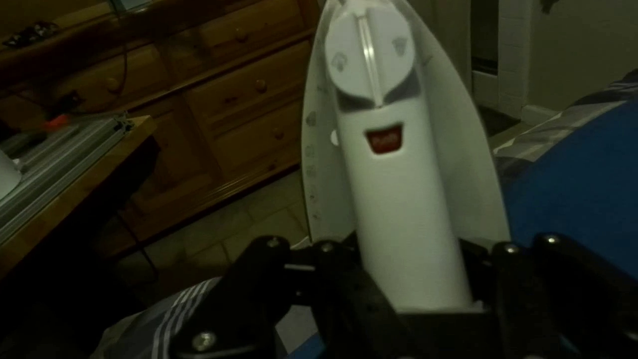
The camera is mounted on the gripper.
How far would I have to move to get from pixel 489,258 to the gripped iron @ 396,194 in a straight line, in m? 0.036 m
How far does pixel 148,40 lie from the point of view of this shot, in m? 1.246 m
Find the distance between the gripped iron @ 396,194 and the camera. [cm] 12.4 cm
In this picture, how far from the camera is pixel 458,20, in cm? 161.6 cm
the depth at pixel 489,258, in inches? 4.7 in
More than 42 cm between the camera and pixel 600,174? no
